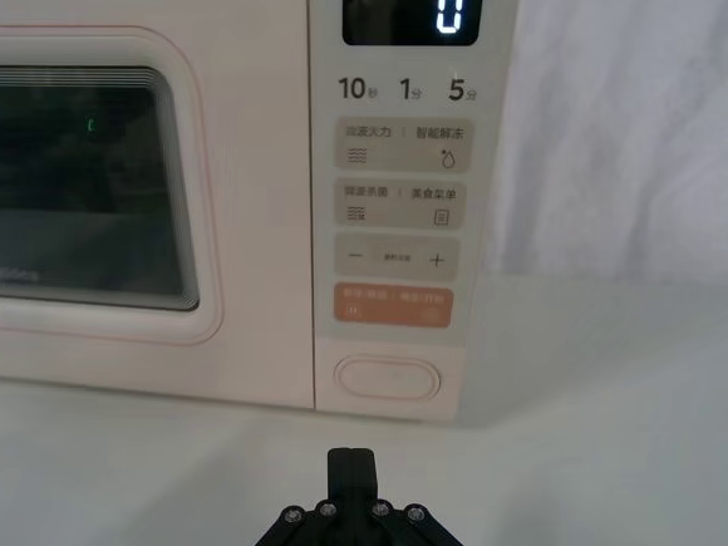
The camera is 21 centimeters above the work surface.
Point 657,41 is 20 centimeters above the work surface.
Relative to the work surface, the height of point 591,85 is 16 centimeters.
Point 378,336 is 7 centimeters above the work surface.
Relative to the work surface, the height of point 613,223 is 3 centimeters.
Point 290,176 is 15 centimeters above the work surface.
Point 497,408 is 0 centimeters above the work surface.
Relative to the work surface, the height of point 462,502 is 0 centimeters.
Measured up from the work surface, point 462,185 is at 15 centimeters.
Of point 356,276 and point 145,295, point 145,295 is lower.
